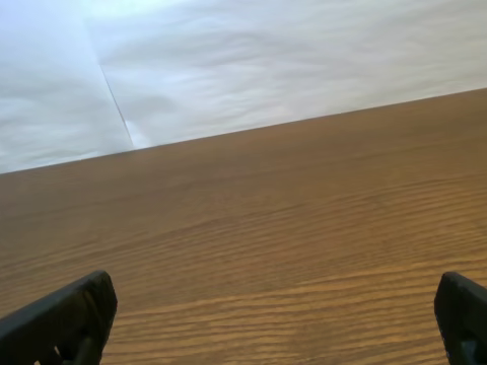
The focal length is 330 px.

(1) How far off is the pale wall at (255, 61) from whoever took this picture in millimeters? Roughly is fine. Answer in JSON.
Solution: {"result_mm": 574}
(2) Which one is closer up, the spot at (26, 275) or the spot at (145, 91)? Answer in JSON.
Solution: {"result": "spot at (26, 275)"}
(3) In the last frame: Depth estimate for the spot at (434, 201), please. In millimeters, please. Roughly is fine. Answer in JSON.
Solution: {"result_mm": 369}
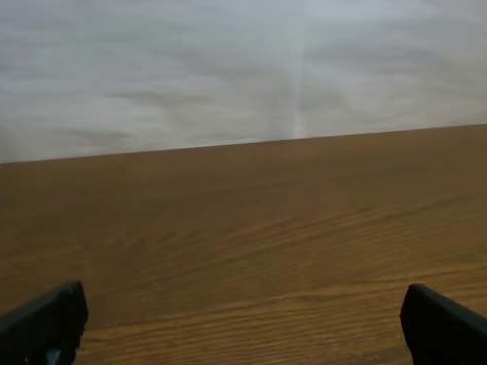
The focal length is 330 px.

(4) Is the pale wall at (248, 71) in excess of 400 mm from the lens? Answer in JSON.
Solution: {"result": true}
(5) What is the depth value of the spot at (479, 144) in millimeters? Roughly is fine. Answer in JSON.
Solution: {"result_mm": 668}
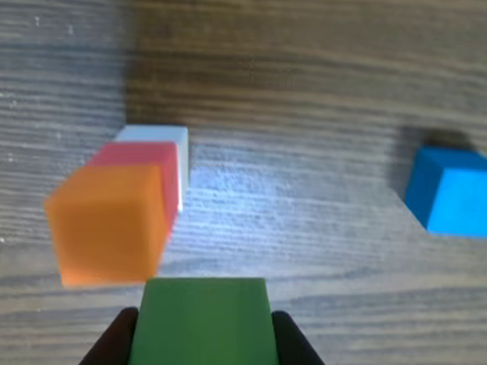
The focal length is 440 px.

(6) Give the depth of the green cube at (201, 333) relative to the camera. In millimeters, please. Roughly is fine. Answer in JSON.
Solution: {"result_mm": 82}
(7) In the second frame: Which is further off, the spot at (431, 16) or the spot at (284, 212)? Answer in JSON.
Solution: {"result": "spot at (431, 16)"}
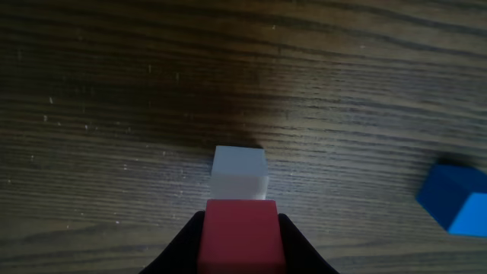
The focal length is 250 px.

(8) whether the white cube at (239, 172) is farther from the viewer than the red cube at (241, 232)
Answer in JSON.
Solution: {"result": true}
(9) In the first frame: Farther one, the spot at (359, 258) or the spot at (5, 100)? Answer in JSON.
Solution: {"result": "spot at (5, 100)"}
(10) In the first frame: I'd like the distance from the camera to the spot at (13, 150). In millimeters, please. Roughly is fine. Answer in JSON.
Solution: {"result_mm": 667}
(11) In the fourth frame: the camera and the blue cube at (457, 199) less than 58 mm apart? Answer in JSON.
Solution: {"result": false}
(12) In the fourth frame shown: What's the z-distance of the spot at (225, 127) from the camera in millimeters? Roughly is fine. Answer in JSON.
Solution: {"result_mm": 129}
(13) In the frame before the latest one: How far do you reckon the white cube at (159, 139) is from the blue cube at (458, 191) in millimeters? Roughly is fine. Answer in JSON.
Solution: {"result_mm": 111}
